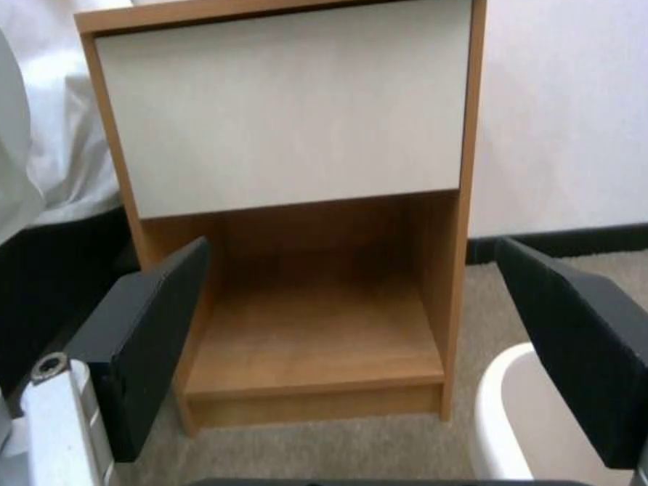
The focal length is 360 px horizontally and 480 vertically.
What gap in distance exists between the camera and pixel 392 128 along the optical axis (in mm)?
373

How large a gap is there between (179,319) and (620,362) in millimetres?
106

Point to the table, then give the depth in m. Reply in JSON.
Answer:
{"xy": [289, 103], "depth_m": 0.361}

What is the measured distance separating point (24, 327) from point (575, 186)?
0.93 metres

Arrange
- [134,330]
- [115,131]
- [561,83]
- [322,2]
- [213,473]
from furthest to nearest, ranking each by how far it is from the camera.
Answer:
[561,83], [213,473], [115,131], [322,2], [134,330]

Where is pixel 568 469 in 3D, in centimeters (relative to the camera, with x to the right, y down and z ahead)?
(17.3, 12.0, 25.4)

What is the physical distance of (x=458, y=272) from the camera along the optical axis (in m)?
0.44

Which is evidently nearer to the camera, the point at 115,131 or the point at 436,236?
the point at 115,131

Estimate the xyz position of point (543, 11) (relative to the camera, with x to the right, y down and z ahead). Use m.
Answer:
(0.388, -0.307, 0.630)

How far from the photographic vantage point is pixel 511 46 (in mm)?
651

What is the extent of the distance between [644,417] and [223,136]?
363 millimetres

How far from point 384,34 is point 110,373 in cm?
33.2

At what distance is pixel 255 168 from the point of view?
1.266 ft

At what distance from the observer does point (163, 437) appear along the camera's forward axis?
1.785 ft

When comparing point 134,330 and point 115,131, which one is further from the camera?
point 115,131

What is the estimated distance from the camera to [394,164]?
0.39 meters

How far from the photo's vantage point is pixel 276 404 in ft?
1.73

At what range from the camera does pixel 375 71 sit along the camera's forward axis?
1.153ft
